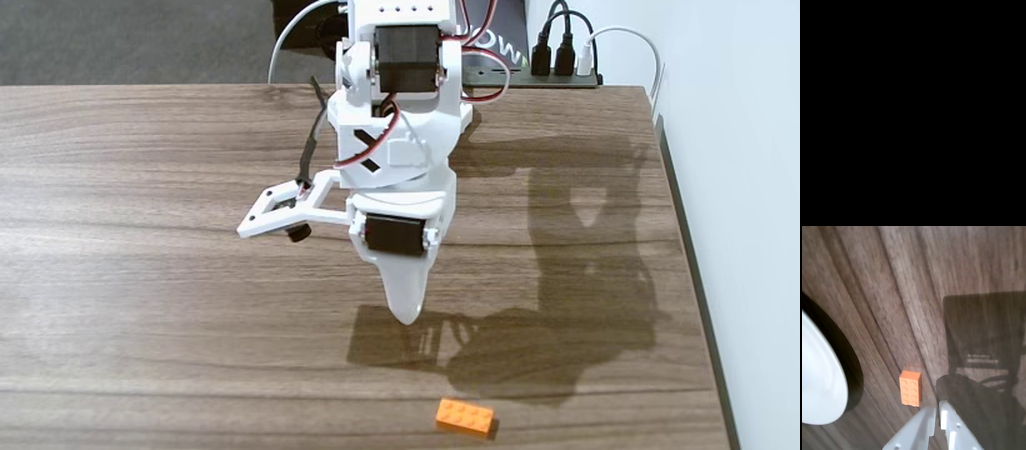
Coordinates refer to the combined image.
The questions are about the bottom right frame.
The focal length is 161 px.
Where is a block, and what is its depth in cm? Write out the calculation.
Location: (910, 387)
Endpoints: (900, 388), (921, 388)
Size in the image = 921 − 900 = 21 px
Actual size ≈ 2.0 cm
Distance from the camera = focal length × actual size ÷ size in the image = 161 × 2.0 ÷ 21 = 15.3 cm
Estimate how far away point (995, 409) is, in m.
0.15
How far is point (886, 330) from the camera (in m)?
0.14
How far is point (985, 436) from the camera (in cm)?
17.8
